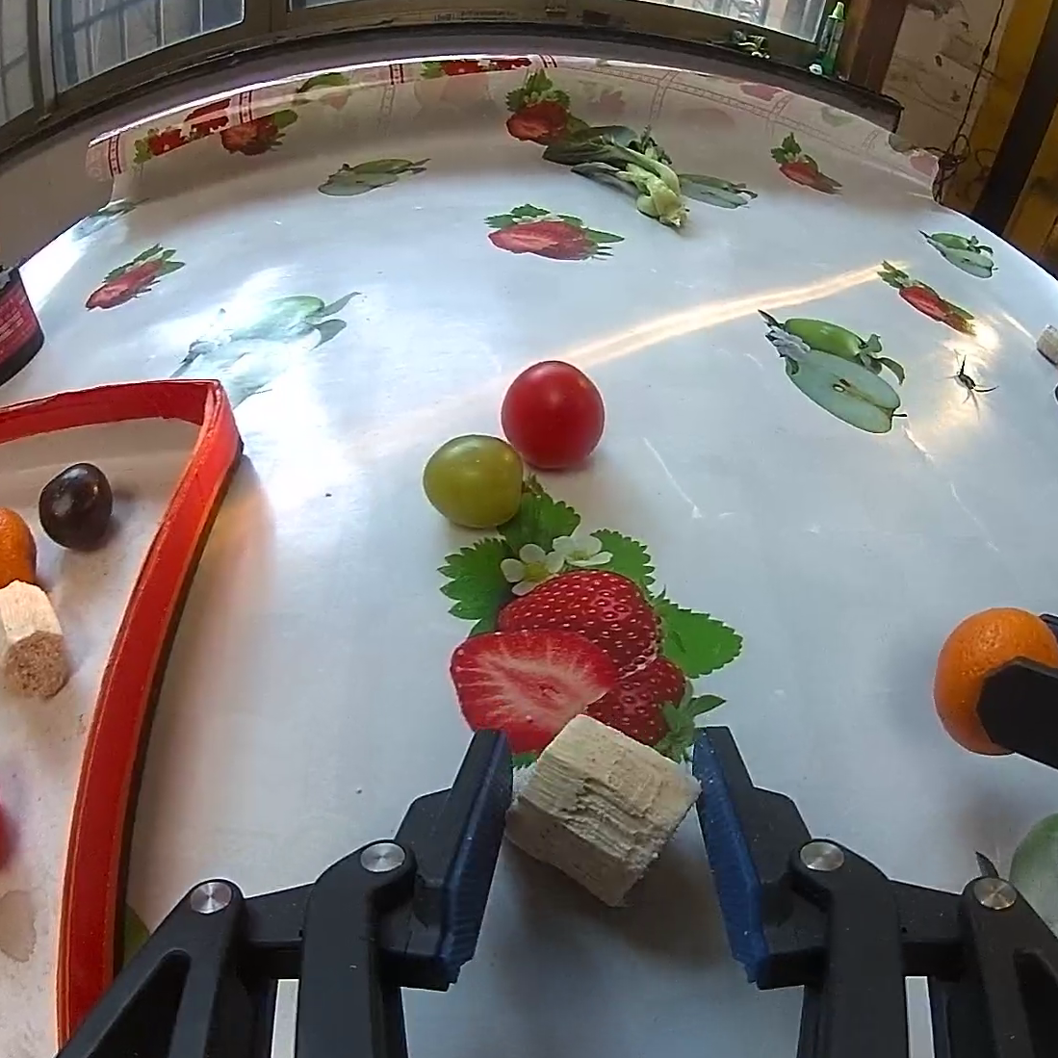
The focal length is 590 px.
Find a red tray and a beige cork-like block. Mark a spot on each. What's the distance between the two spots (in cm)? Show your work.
Red tray: at (140, 625), depth ≈ 10.9 cm
Beige cork-like block: at (597, 808), depth ≈ 10.3 cm
Difference across the image ≈ 11.2 cm
Depth difference = 10.9 - 10.3 = 0.6 cm
Total distance = √(difference across the image² + depth difference²) = √(11.2² + 0.6²) = 11.2 cm
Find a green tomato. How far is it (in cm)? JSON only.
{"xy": [474, 480], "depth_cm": 15.2}
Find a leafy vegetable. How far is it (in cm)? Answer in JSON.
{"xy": [645, 177], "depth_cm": 32.7}
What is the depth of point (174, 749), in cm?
11.8
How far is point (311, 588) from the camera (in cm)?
14.9
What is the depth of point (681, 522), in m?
0.18
